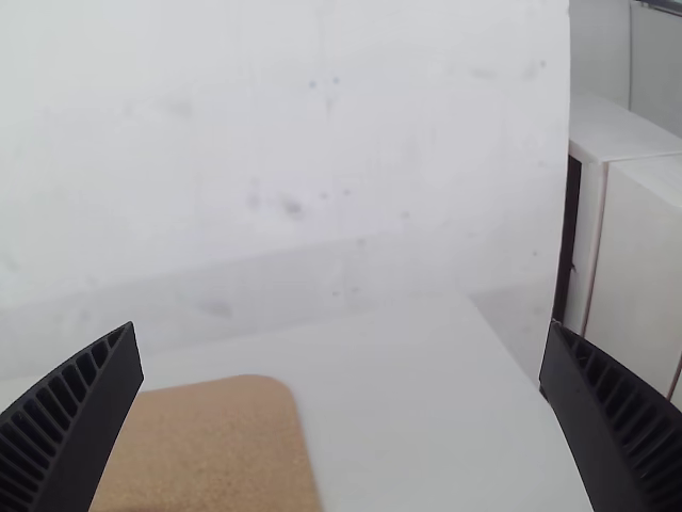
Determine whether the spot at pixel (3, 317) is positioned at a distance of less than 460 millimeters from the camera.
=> no
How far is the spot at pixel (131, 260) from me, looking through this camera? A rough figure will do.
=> approximately 762 millimeters
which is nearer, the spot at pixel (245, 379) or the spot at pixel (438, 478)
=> the spot at pixel (438, 478)
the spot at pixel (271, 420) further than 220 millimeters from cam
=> yes
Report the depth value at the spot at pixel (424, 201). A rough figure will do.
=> approximately 807 millimeters
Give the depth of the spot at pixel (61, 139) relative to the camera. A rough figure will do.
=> approximately 657 millimeters
